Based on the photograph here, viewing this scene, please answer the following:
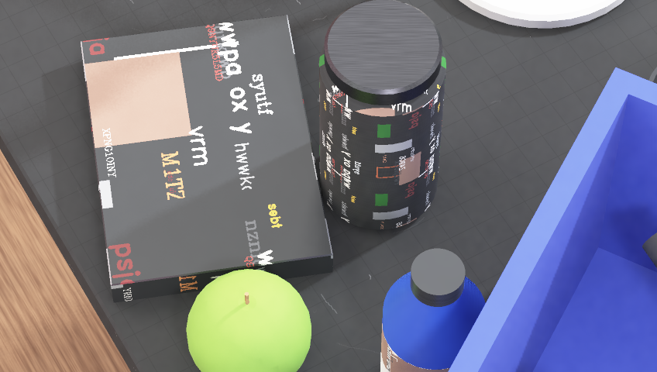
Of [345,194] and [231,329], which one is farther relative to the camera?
[345,194]

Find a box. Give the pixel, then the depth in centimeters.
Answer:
[203,157], 139.8 centimeters

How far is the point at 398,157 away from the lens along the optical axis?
132.1cm

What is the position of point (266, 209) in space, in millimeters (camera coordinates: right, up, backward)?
(-39, -15, -1376)

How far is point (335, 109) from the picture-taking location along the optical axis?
129.8 cm

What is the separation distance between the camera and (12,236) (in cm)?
244.2

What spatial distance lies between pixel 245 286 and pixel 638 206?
0.24 m

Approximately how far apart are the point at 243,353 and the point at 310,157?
0.555 feet

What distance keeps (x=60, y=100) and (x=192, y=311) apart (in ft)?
0.71

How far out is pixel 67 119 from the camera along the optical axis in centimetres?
144.1

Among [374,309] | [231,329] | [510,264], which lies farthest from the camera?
[374,309]

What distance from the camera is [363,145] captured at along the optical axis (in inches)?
51.59

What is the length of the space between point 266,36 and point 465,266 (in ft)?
0.68

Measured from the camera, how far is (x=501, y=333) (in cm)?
116.9

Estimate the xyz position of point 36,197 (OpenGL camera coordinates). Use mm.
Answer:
(-187, -7, -1410)

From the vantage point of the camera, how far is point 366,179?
4.398 ft

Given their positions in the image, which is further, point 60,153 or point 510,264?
point 60,153

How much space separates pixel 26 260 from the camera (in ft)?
7.96

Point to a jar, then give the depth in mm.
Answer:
[380, 113], 1282 mm
